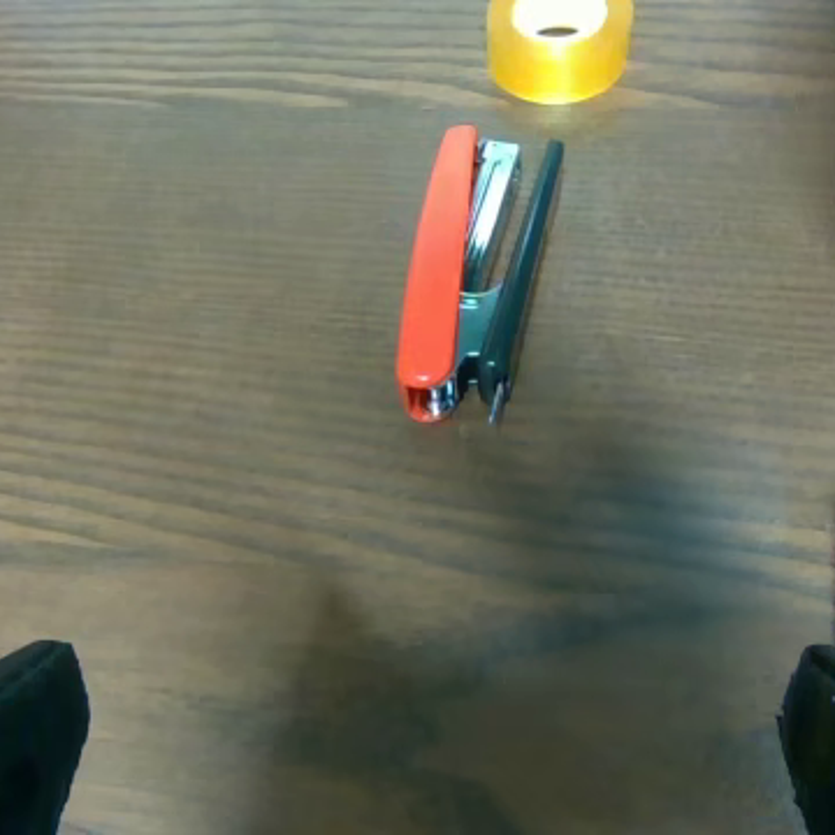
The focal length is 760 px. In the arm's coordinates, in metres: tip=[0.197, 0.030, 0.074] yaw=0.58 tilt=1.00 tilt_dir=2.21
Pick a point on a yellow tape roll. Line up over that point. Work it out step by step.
Yellow tape roll: pixel (560, 49)
Spot straight below the gripper: (457, 766)
Error right in the picture ≈ 0.040 m
Error up in the picture ≈ 0.223 m
Picture right, in the arm's axes = (cos(yaw), sin(yaw)) = (cos(0.58), sin(0.58)) = (0.836, 0.548)
Picture up, in the arm's axes = (-sin(yaw), cos(yaw)) = (-0.548, 0.836)
Move = error right * picture right + error up * picture up = 0.040 * (0.836, 0.548) + 0.223 * (-0.548, 0.836) = (-0.089, 0.208) m
Goal = tip + move = (0.197, 0.030) + (-0.089, 0.208) = (0.108, 0.238) m
Length of the move = sqrt((-0.089)^2 + 0.208^2) = 0.226 m
Already lined up (within 0.02 m)? 0.226 >= 0.02, so no
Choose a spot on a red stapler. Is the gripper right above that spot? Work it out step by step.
Red stapler: pixel (467, 279)
Spot straight below the gripper: (457, 766)
Error right in the picture ≈ 0.006 m
Error up in the picture ≈ 0.124 m
Picture right, in the arm's axes = (cos(yaw), sin(yaw)) = (cos(0.58), sin(0.58)) = (0.836, 0.548)
Picture up, in the arm's axes = (-sin(yaw), cos(yaw)) = (-0.548, 0.836)
Move = error right * picture right + error up * picture up = 0.006 * (0.836, 0.548) + 0.124 * (-0.548, 0.836) = (-0.063, 0.107) m
Goal = tip + move = (0.197, 0.030) + (-0.063, 0.107) = (0.134, 0.137) m
Length of the move = sqrt((-0.063)^2 + 0.107^2) = 0.124 m
Lined up (within 0.02 m)? 0.124 >= 0.02, so no
